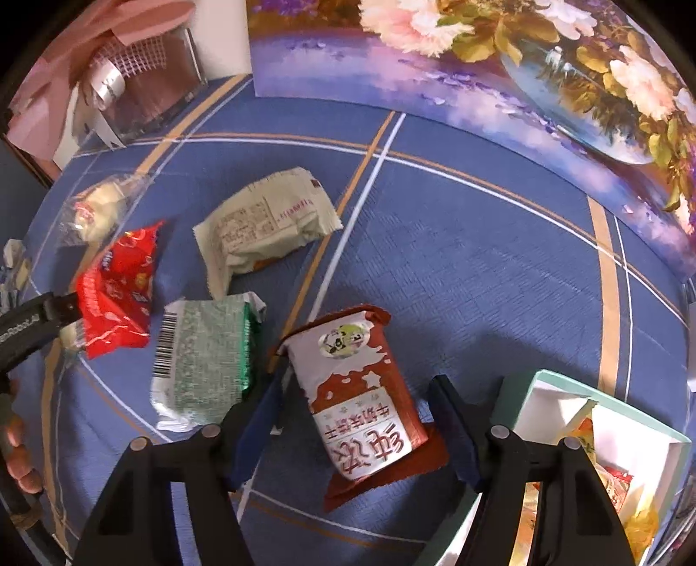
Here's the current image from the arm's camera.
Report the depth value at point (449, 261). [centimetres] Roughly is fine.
14 centimetres
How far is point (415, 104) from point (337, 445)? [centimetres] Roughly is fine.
25 centimetres
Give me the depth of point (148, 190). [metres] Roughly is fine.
0.17 metres
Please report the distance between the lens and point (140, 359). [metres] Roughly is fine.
0.13 metres
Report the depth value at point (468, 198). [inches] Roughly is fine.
6 inches
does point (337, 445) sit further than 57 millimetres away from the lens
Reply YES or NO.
YES
